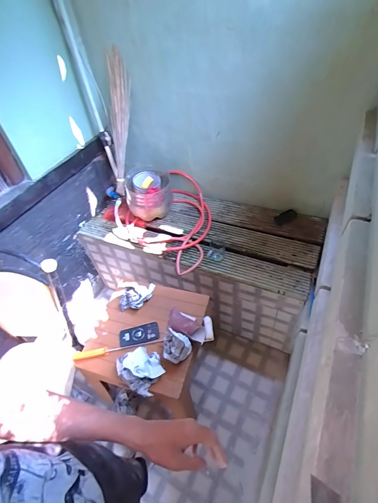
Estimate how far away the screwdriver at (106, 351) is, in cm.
115.6
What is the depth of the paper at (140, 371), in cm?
105.9
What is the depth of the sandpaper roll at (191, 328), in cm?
119.2
